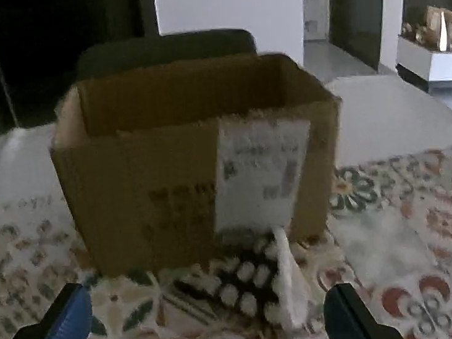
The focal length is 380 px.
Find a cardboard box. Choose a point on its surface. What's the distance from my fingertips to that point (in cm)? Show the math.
Where the fingertips would meet: pixel (206, 288), depth ≈ 13.1 cm
Cardboard box: pixel (134, 152), depth ≈ 28.2 cm
Forward = object depth − fingertip depth = 28.2 − 13.1 = 15.1 cm
Right of the fingertips ≈ -5.4 cm
Down from the fingertips ≈ -6.3 cm
Straight-line distance = √(forward² + right² + down²) = √(15.1² + (-5.4)² + (-6.3)²) = 17.2 cm
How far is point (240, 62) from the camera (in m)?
0.402
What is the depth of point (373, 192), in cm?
43.3
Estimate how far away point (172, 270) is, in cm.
36.7
